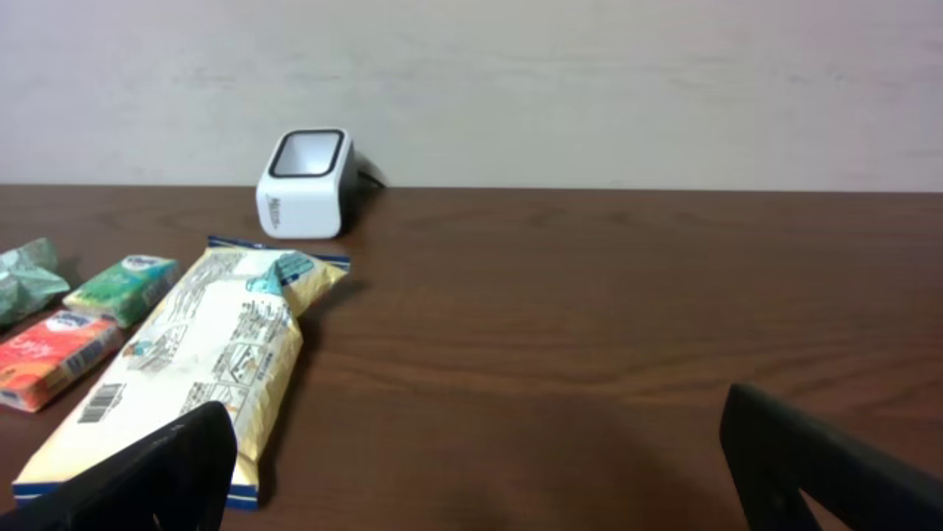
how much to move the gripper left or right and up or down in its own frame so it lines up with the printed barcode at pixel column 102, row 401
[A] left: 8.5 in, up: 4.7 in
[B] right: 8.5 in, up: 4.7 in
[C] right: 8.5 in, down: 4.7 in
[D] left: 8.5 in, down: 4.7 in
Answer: D
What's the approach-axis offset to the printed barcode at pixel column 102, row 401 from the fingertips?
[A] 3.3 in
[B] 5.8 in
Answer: B
